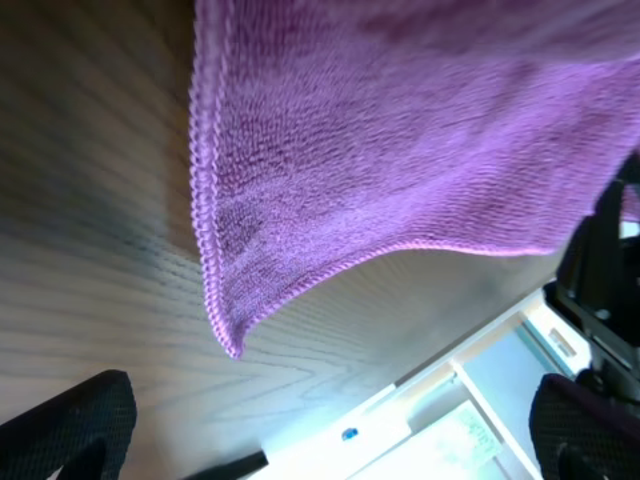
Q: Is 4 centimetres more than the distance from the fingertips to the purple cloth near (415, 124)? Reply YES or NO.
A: NO
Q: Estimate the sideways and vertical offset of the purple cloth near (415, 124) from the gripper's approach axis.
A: right by 2.4 centimetres; up by 4.9 centimetres
